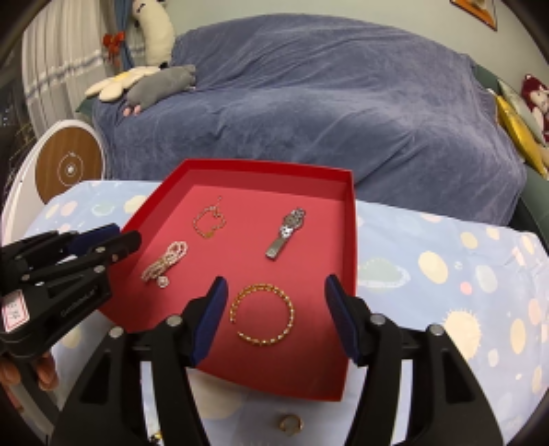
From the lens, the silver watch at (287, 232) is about 23 cm away.
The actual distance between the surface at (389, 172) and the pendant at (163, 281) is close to 71 cm.
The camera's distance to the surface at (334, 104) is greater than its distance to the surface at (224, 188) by 32 cm.
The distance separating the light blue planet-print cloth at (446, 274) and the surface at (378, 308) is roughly 11 cm.
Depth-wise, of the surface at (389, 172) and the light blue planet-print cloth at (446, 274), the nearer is the light blue planet-print cloth at (446, 274).
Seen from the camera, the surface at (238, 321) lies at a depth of 17 cm.
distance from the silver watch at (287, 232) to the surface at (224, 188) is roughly 13 cm
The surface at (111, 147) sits 86 cm from the camera.
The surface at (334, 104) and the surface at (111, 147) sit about 115 cm from each other.
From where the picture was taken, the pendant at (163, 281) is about 20 cm away.
